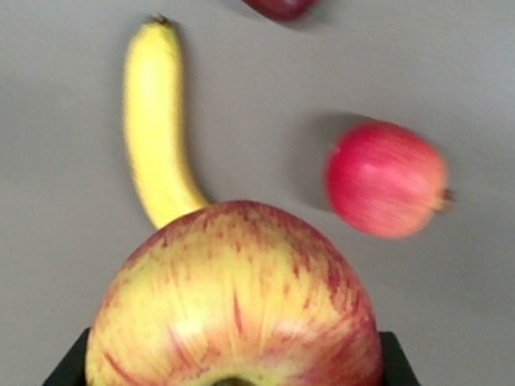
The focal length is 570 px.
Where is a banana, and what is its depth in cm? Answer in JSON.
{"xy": [155, 142], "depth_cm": 38.3}
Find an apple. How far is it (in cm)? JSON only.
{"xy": [233, 354], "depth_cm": 11.9}
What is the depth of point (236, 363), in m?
0.120
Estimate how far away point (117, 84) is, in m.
0.411
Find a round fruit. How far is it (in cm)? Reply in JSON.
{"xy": [385, 176], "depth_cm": 35.8}
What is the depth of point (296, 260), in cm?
12.8
